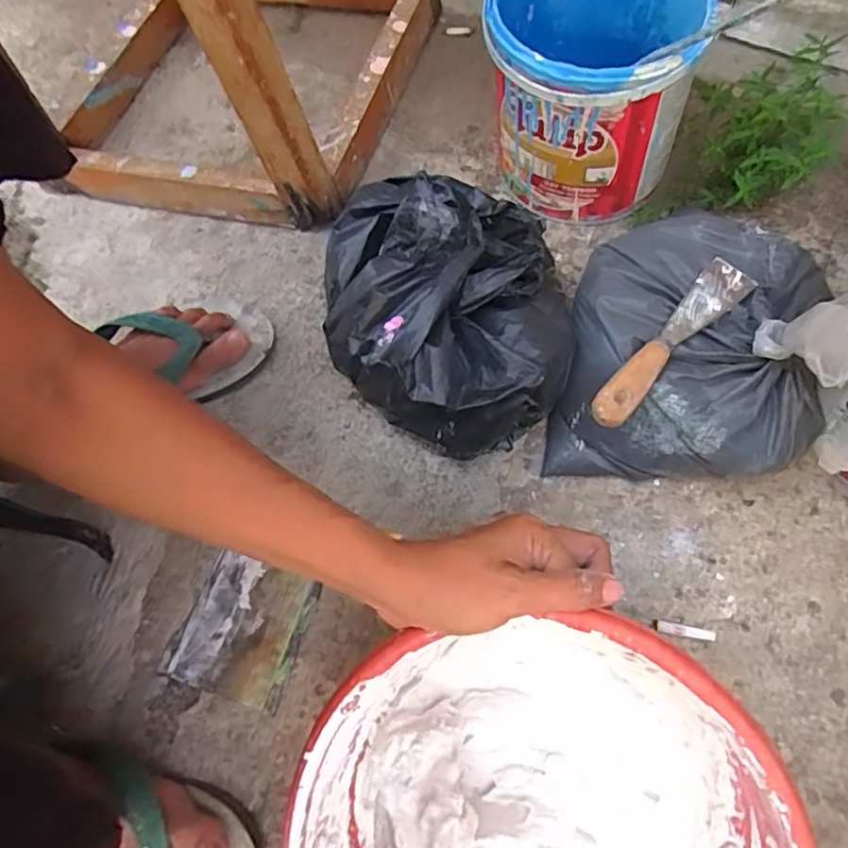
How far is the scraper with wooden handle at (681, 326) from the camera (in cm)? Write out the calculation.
Endpoints: (739, 269), (593, 420)
True span: about 15.6 cm
Apparent span = sqrt((739 - 593)^2 + (420 - 269)^2) = 210 px
Focal length: about 630 px
Distance from the camera = focal length * true span / apparent span = 630 * 15.6 / 210 = 46.8 cm
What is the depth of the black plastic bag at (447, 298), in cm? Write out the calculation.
Endpoints: (453, 177), (453, 459)
True span: about 23.0 cm
Apparent span = 459 - 177 = 282 px
Distance from the camera = focal length * true span / apparent span = 630 * 23.0 / 282 = 51.4 cm
